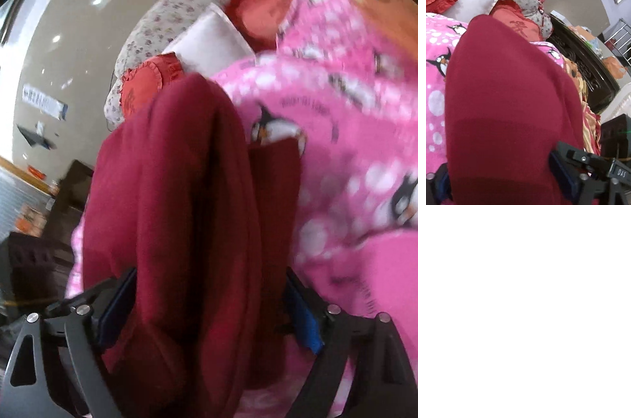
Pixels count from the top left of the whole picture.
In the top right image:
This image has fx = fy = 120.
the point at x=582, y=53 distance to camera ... 91.1 centimeters
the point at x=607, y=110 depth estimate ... 54.6 centimeters
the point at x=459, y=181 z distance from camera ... 5.9 centimeters
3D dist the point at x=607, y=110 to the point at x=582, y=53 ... 58.3 centimeters
